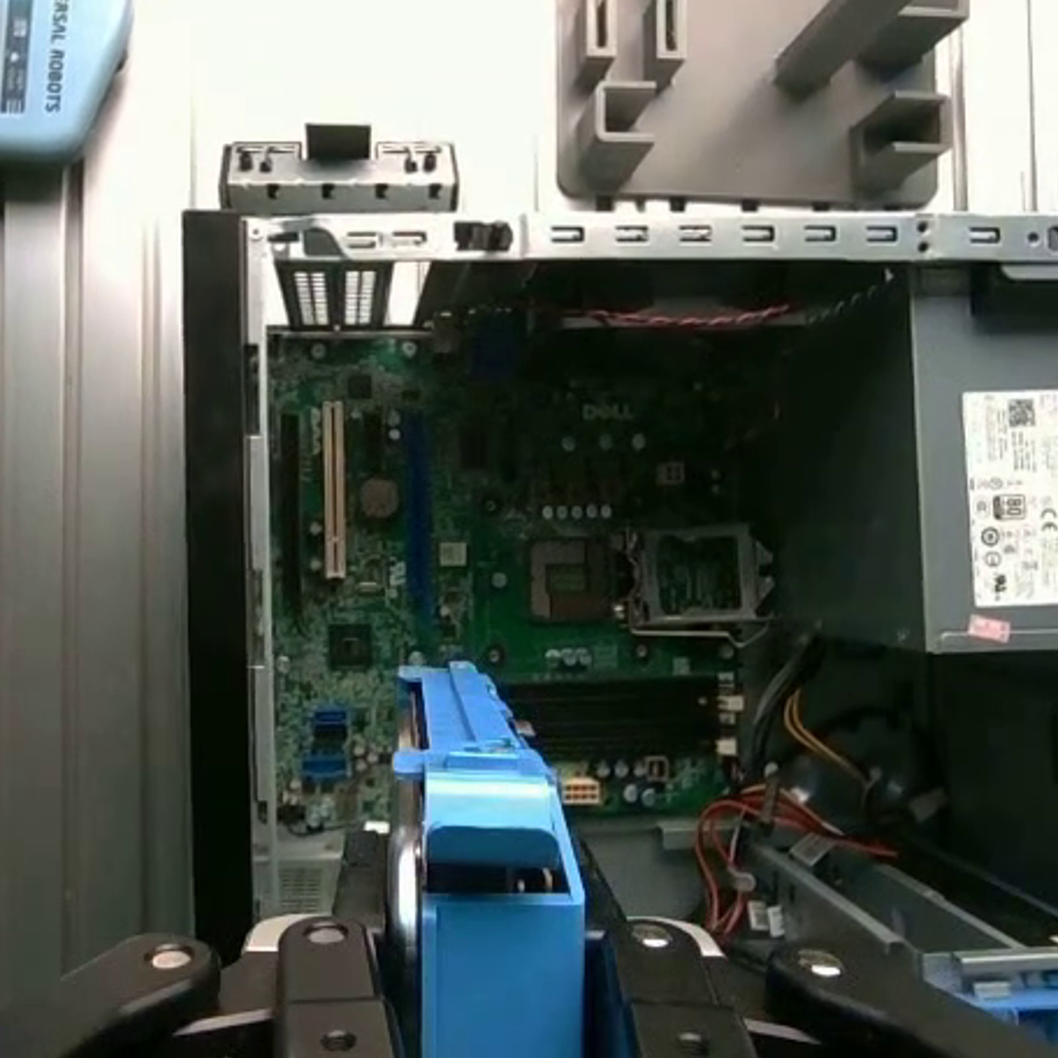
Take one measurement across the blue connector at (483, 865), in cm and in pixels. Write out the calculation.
True size ≈ 1.9 cm
Endpoints: (425, 871), (573, 857)
Size in pixels = √((573 - 425)² + (871 - 857)²) = 149 px
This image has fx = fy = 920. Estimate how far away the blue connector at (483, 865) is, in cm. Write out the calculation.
Distance from the camera = focal length · true size / size in pixels = 920 · 1.9 / 149 = 11.7 cm
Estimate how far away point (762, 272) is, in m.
0.320
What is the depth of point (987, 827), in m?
0.437
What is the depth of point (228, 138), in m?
0.476
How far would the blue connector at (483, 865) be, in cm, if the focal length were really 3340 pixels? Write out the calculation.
Distance from the camera = focal length · true size / size in pixels = 3340 · 1.9 / 149 = 42.6 cm
